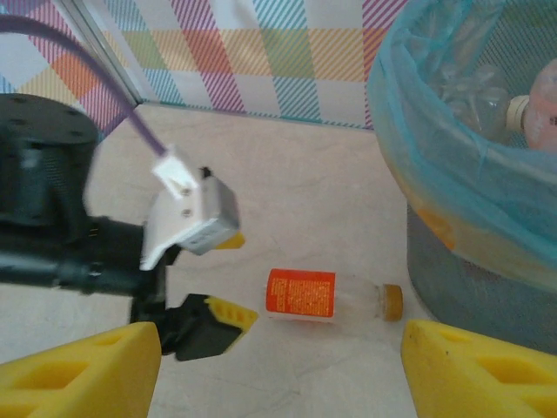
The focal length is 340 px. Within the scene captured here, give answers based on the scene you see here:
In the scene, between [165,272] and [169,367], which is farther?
[169,367]

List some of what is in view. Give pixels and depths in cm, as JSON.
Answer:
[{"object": "bottle", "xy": [324, 297], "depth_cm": 37.1}, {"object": "bin", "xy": [452, 205], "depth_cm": 18.9}]

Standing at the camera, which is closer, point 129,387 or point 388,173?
point 129,387

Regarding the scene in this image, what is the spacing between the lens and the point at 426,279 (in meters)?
0.344

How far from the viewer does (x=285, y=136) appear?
25.16 inches

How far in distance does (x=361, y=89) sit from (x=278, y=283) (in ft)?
1.202

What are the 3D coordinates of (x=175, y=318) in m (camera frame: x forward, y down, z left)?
(0.250, 0.079, 0.073)

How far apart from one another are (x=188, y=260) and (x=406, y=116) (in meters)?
0.399

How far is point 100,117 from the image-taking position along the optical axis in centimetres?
82.8

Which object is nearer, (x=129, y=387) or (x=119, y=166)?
(x=129, y=387)

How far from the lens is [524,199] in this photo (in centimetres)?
15.5

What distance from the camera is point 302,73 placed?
598 millimetres

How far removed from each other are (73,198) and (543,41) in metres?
0.396

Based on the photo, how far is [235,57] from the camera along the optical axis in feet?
2.091

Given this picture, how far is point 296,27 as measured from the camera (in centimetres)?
53.6

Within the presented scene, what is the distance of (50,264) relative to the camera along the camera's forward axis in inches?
8.65

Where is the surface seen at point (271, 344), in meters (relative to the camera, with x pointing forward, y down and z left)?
(0.409, 0.161, 0.003)

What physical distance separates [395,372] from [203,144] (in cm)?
51.7
